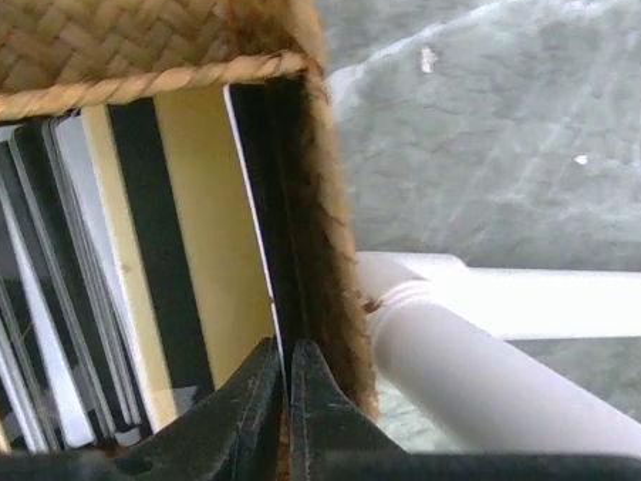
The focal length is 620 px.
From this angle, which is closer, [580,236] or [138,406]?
[138,406]

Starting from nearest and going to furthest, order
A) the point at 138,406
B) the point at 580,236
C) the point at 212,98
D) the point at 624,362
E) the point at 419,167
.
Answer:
the point at 212,98 → the point at 138,406 → the point at 419,167 → the point at 580,236 → the point at 624,362

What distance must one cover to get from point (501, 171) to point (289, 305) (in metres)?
0.102

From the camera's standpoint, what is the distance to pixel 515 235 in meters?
0.234

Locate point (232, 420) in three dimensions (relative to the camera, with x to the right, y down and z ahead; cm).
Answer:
(-1.3, 2.7, 9.0)

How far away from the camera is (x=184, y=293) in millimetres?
164

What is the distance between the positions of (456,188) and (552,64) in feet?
0.185

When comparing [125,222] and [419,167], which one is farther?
[419,167]

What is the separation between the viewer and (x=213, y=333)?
16.8cm

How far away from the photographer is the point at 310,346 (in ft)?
0.449

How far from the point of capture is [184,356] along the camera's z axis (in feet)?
0.552

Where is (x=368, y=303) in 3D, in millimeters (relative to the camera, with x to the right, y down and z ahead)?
(12, 17, 160)

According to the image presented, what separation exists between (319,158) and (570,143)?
0.132 m

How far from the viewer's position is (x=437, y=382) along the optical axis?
140 mm

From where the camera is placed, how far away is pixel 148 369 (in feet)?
0.556

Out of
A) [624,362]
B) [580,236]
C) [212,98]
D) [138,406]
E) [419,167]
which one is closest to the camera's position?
[212,98]

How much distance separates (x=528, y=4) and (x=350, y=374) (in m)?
0.145

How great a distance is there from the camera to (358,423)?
0.295 feet

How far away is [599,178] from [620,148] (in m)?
0.014

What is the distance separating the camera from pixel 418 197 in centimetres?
21.6

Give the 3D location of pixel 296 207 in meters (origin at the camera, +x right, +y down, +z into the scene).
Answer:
(-0.006, -0.008, 0.160)

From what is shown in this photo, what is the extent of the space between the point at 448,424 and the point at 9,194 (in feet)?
0.400

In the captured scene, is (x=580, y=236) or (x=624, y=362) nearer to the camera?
(x=580, y=236)
